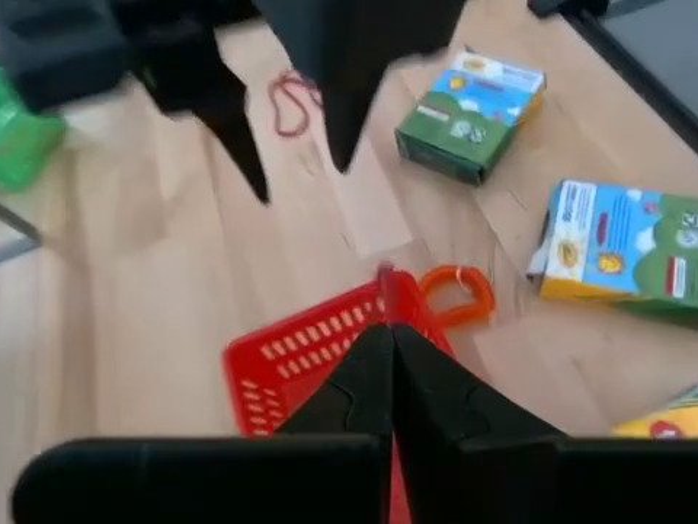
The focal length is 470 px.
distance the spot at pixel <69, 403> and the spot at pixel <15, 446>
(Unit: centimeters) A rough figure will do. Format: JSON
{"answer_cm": 4}
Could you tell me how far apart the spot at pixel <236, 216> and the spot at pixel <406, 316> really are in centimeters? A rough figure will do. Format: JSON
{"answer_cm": 17}
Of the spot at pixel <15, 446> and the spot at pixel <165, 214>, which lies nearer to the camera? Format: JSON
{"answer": "spot at pixel <15, 446>"}
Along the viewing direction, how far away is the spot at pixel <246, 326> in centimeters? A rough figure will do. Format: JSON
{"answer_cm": 33}
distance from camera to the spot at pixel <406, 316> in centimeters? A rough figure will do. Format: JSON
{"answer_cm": 28}
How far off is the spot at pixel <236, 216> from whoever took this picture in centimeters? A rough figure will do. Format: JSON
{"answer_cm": 38}
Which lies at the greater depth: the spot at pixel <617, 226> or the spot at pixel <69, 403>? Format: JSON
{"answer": "spot at pixel <69, 403>"}
